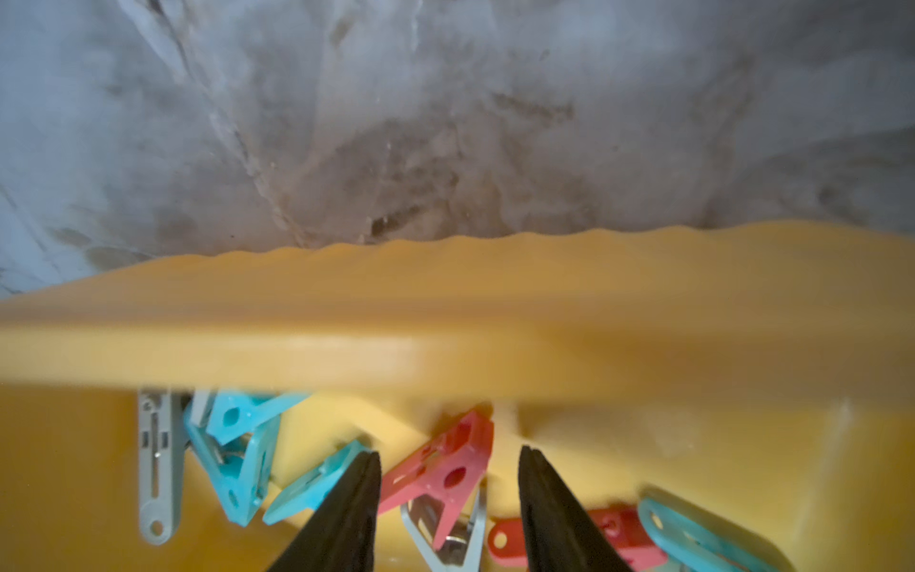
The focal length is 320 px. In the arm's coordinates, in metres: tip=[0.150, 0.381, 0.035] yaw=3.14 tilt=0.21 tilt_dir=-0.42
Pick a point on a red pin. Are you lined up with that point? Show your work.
Red pin: pixel (446, 475)
Spot straight below the gripper: (453, 466)
Offset right in the picture ≈ -0.002 m
Offset up in the picture ≈ -0.003 m
Picture right, in the arm's axes = (cos(yaw), sin(yaw)) = (cos(3.14), sin(3.14)) = (-1.000, 0.002)
Picture up, in the arm's axes = (-sin(yaw), cos(yaw)) = (-0.002, -1.000)
Move = offset right · picture right + offset up · picture up = -0.002 · (-1.000, 0.002) + (-0.003) · (-0.002, -1.000) = (0.002, 0.003) m
Goal = tip + move = (0.150, 0.381) + (0.002, 0.003) = (0.152, 0.384) m
Length of the move = √(0.002² + 0.003²) = 0.004 m
Lined up (within 0.02 m)? 0.004 < 0.02, so yes
